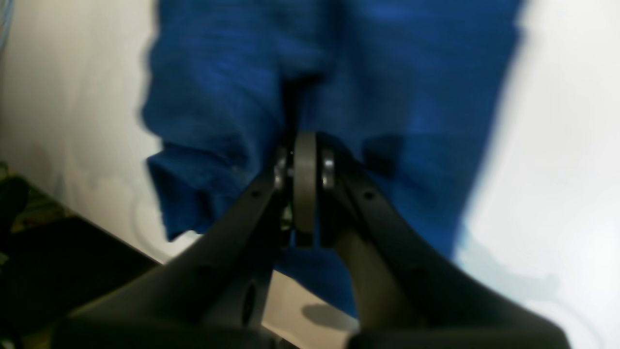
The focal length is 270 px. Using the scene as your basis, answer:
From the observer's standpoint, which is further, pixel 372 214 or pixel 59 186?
pixel 59 186

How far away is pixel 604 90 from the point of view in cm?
10.7

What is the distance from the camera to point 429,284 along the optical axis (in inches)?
2.08

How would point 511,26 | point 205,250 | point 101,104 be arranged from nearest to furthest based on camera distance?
point 205,250
point 511,26
point 101,104

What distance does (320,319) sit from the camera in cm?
20.5

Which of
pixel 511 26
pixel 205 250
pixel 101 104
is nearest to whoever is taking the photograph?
pixel 205 250

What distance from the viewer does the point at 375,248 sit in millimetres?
63

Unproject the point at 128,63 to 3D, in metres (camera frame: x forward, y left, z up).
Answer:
(0.237, 0.164, 0.100)

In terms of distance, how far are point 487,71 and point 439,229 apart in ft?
0.259

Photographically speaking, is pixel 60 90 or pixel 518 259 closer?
pixel 518 259

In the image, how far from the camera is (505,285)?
141 millimetres

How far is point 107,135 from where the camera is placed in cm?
28.0

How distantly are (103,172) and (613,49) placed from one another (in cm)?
41.1

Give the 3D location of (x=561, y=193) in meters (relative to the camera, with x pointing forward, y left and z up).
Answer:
(0.121, -0.116, -0.009)

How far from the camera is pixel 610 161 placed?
11.1 centimetres

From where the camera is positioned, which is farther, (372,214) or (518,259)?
(518,259)

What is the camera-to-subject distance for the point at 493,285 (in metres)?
0.144

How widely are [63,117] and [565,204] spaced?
46.6 cm

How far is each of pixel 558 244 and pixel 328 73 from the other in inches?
5.56

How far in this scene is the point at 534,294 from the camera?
0.447 feet

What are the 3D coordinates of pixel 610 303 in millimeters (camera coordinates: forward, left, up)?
(122, -142, -61)

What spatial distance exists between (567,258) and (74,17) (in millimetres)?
427

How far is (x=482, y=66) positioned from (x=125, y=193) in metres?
0.336
